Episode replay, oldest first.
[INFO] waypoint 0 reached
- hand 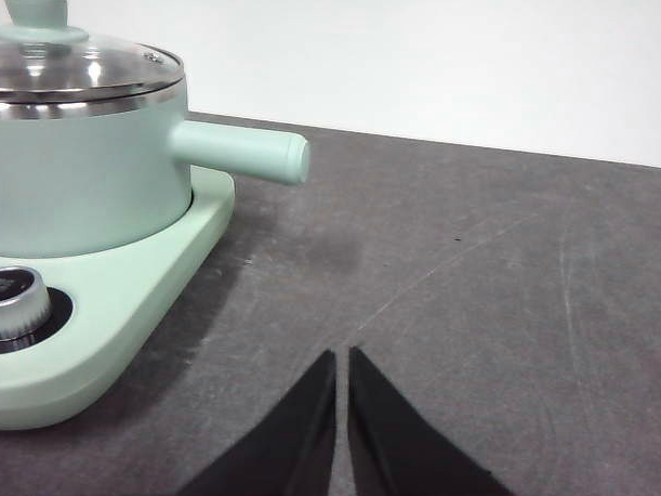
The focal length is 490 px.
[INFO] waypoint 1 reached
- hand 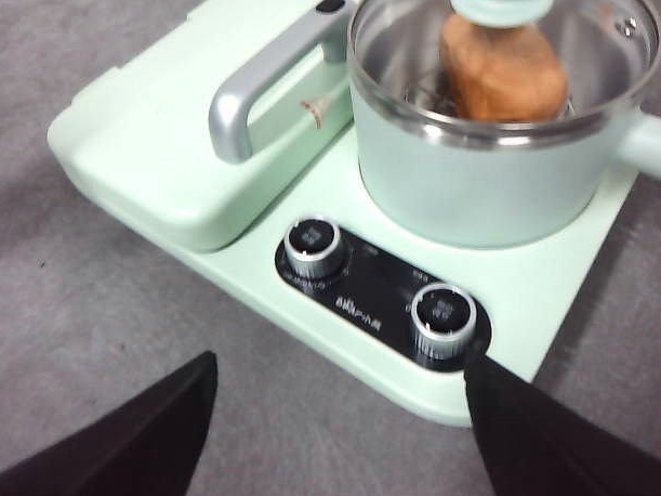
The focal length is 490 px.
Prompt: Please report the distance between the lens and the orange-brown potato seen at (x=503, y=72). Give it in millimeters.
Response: Around 251 millimeters.

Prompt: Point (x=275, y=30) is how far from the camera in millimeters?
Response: Around 383 millimeters.

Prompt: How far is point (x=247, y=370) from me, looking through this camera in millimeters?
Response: Around 320 millimeters.

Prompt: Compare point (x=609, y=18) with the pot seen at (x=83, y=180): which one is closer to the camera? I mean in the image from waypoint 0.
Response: The pot seen at (x=83, y=180).

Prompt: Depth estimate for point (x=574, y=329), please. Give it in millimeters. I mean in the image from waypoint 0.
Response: Around 352 millimeters.

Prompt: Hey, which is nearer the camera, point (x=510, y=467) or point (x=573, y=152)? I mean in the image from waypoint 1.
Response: Point (x=510, y=467).

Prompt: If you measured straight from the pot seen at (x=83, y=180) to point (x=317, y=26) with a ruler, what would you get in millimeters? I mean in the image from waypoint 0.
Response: Around 484 millimeters.

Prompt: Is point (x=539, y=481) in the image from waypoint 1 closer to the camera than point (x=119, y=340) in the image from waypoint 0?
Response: Yes.

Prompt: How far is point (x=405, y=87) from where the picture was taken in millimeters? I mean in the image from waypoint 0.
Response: Around 682 millimeters.

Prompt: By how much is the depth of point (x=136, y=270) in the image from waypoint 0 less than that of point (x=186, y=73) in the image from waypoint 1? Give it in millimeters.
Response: 85 millimeters.

